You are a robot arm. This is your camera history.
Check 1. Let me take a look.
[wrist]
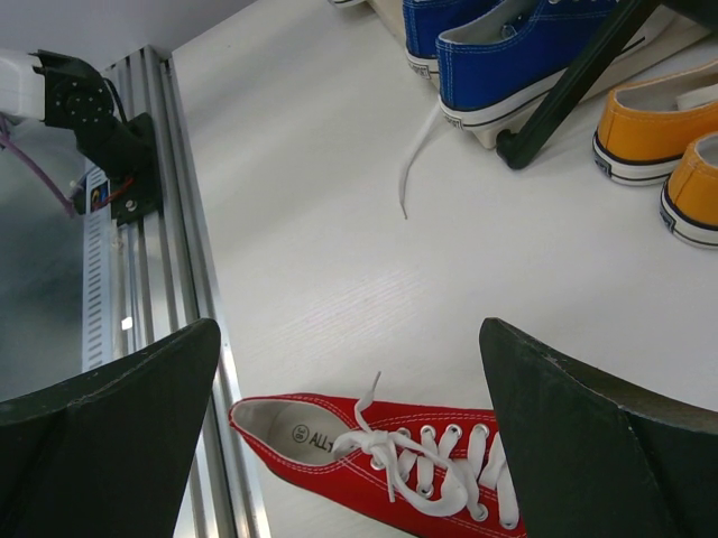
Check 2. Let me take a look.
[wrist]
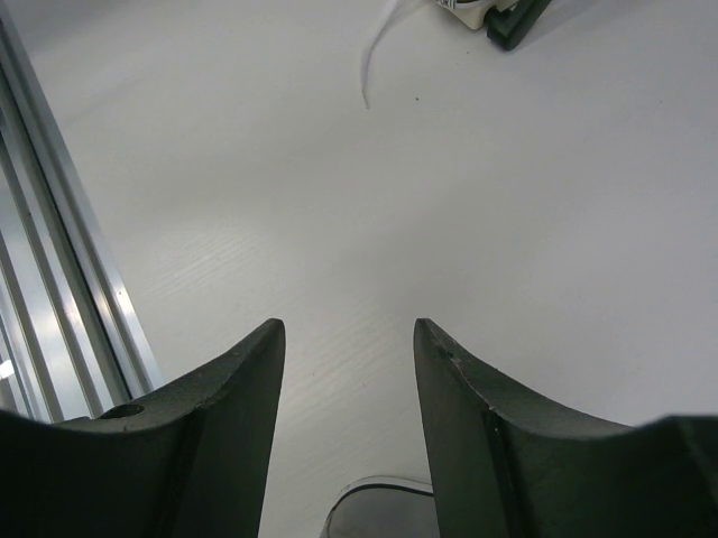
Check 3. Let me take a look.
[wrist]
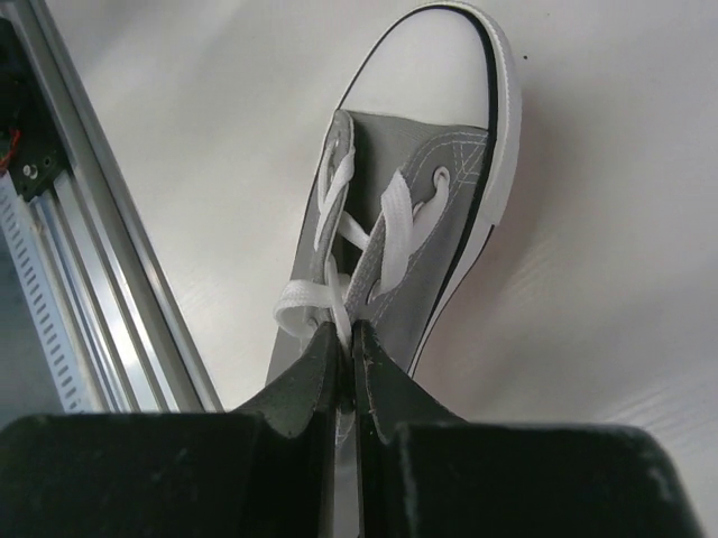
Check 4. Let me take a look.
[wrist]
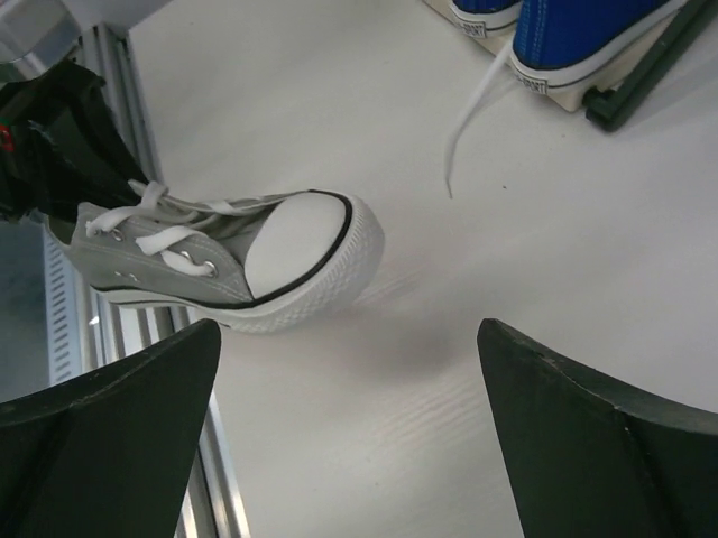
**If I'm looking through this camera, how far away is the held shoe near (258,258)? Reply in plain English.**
Approximately 21.2 cm.

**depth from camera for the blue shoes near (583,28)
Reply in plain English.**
Depth: 29.5 cm.

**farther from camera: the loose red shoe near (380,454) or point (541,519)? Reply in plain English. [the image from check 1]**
Looks like the loose red shoe near (380,454).

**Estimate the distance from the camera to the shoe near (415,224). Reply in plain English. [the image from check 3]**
About 15.7 cm from the camera.

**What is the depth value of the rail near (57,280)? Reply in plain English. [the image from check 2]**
I'd estimate 36.6 cm.

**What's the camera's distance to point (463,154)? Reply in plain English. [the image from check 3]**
Estimated at 16.2 cm.

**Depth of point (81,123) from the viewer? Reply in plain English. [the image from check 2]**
It's about 41.0 cm away.

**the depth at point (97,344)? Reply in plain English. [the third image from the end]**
That's 34.8 cm.

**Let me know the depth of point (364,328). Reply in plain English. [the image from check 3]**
Roughly 13.0 cm from the viewpoint.

